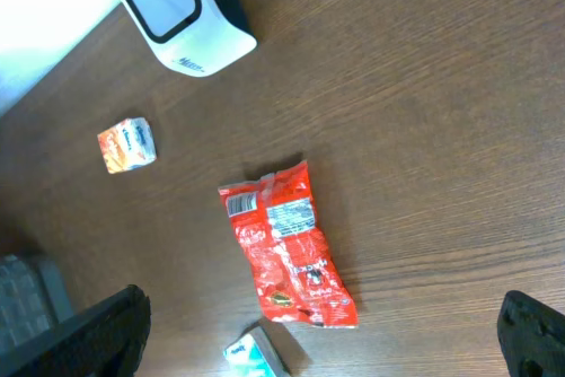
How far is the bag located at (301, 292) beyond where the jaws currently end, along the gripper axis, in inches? Something like 8.2 inches.
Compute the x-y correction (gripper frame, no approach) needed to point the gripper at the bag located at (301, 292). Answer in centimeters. The gripper should go 2.2 centimeters left and 18.6 centimeters down.
